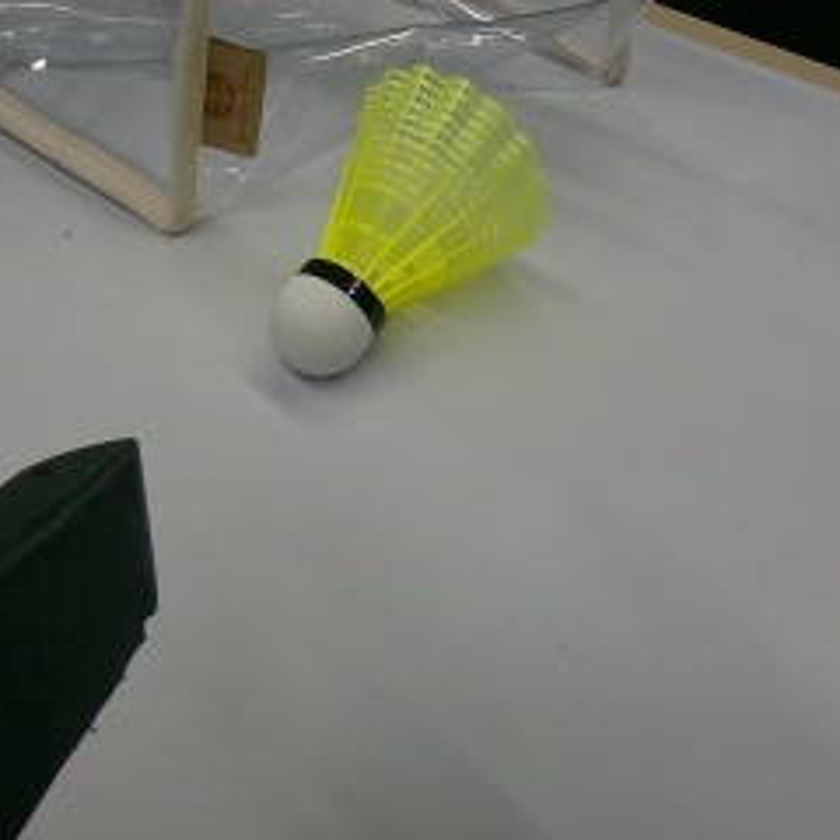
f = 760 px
To reach the shuttlecock, does the small tag need to go left or right, judging by the image?
right
Is the small tag too wide to be grasped by fingers that can open only to 4 centimeters? (yes/no)
no
Where is the small tag vertically in the frame compared to the shuttlecock, up or down?
up
